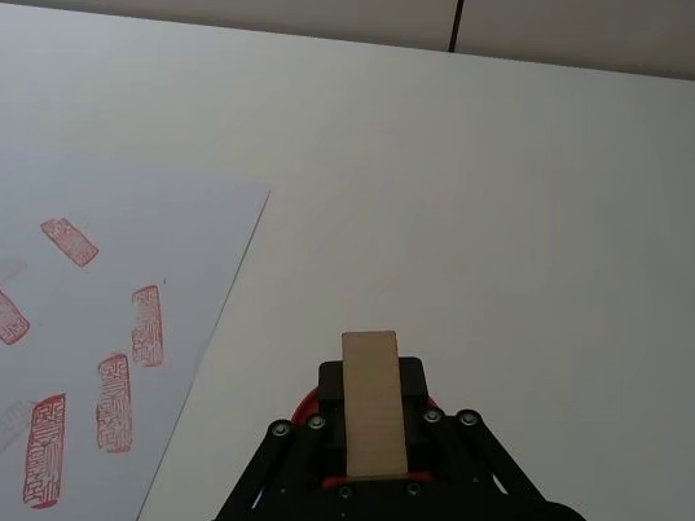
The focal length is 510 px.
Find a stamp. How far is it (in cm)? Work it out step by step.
Location: (45, 441)
Opposite edges: (40, 509), (49, 398)
Span in pixels = √((49 - 40)² + (509 - 398)²) = 111 px
Actual span ≈ 4.1 cm
Distance from the camera = focal length · actual span / span in pixels = 510 · 4.1 / 111 = 18.8 cm
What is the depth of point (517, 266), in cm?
27.0
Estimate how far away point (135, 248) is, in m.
0.254
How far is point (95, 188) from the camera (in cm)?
27.7
